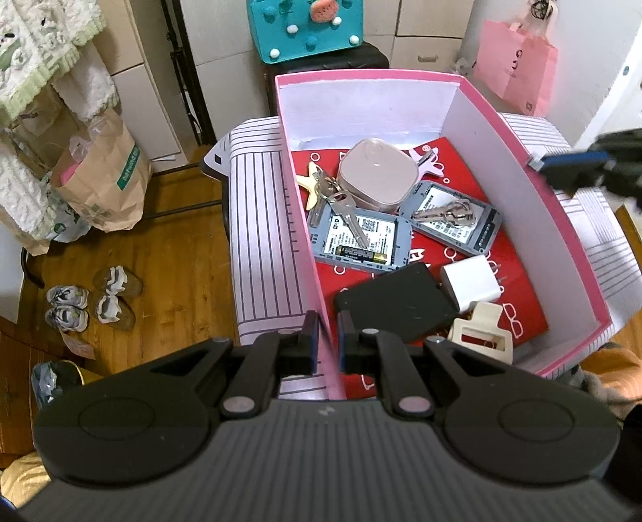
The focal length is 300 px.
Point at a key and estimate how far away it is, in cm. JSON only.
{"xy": [344, 205], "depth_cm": 28.1}
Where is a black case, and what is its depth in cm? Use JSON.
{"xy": [364, 57], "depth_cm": 74.5}
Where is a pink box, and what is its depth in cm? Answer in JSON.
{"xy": [326, 109], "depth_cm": 28.7}
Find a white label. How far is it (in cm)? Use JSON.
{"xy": [380, 233], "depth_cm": 27.7}
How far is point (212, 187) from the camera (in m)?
1.14
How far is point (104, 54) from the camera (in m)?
0.64
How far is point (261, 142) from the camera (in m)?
0.35
